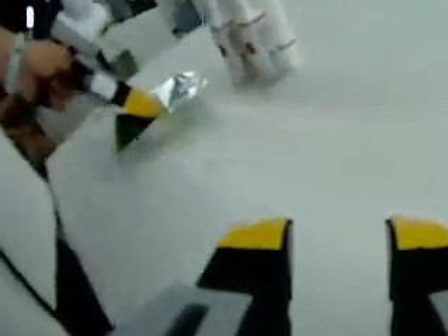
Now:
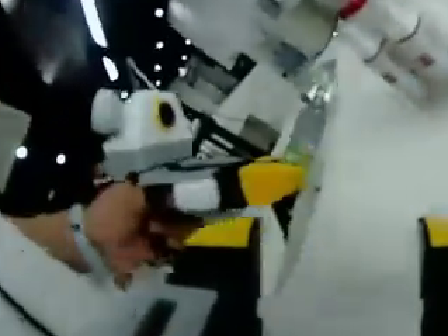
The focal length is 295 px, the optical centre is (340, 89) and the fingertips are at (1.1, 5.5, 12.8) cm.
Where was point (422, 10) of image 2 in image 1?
[267, 11]
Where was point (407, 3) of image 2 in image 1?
[259, 1]
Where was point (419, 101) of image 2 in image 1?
[236, 79]
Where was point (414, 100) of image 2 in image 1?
[233, 76]
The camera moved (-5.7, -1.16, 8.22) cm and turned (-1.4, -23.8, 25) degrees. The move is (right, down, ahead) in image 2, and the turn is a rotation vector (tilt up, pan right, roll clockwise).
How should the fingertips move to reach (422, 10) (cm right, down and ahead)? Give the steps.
In image 1: (267, 11)
Lens distortion: too large to triangulate
Depth by eye ≈ 26.0 cm
Right of the camera ≈ 7.6 cm
Down from the camera ≈ -7.3 cm
Offset = (right, down, depth) - fingertips = (7.6, -7.3, 26.0) - (1.1, 5.5, 12.8) = (6.5, -12.8, 13.2) cm
If I closed now, would that point be between the fingertips? no
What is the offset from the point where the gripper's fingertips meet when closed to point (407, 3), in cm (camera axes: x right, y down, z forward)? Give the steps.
In image 1: (259, 1)
Lens distortion: too large to triangulate
Depth by eye ≈ 25.9 cm
Right of the camera ≈ 6.2 cm
Down from the camera ≈ -7.9 cm
Offset = (right, down, depth) - fingertips = (6.2, -7.9, 25.9) - (1.1, 5.5, 12.8) = (5.1, -13.4, 13.1) cm
If I closed now, would that point be between the fingertips? no
